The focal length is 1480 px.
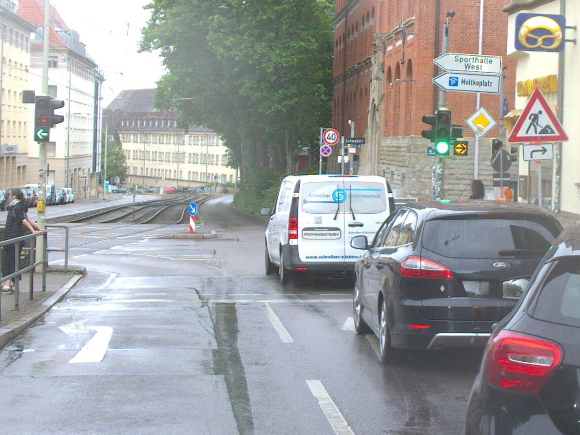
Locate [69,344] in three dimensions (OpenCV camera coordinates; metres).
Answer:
(-2.25, 1.29, 15.10)

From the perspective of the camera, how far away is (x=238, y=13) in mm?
78040

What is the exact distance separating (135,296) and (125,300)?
2.73 feet

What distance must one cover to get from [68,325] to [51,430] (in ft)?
25.9

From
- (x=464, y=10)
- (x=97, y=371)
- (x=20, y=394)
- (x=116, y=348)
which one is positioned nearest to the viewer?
(x=20, y=394)

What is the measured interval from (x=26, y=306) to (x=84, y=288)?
3874mm

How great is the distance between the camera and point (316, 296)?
23215mm

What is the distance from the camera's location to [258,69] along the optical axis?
251 feet

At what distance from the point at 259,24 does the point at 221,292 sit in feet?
176

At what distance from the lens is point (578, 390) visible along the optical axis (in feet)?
18.2

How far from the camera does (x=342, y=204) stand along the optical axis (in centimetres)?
2352

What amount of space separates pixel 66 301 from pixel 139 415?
10.6m

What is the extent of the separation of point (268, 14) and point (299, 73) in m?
3.54

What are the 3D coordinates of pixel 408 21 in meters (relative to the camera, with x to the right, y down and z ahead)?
(4.83, -7.91, 59.95)

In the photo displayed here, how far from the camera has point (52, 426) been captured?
9781mm

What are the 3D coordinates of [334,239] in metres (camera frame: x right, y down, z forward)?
(0.71, 0.35, 23.44)

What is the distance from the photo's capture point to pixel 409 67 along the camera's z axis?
5965 cm

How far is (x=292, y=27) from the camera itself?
256 ft

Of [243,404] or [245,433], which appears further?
[243,404]

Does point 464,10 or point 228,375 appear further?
point 464,10

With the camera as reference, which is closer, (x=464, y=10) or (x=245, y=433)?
(x=245, y=433)

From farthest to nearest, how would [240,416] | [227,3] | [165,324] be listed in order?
[227,3] → [165,324] → [240,416]

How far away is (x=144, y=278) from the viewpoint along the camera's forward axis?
26211 mm
